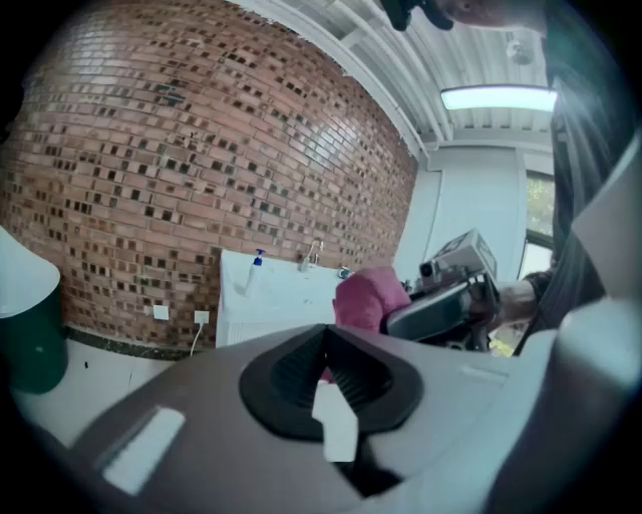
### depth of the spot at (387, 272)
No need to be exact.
Estimated at 6 in.

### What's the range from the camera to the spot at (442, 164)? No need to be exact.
It's about 61 in away.

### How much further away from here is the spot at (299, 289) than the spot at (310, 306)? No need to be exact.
5 in farther.

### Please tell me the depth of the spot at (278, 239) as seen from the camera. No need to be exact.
Somewhere near 36 in.

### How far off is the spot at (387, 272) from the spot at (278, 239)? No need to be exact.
~33 in

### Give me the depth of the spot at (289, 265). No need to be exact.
The camera is 38 in from the spot at (289, 265).

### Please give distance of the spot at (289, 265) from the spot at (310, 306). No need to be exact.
16 in or so.

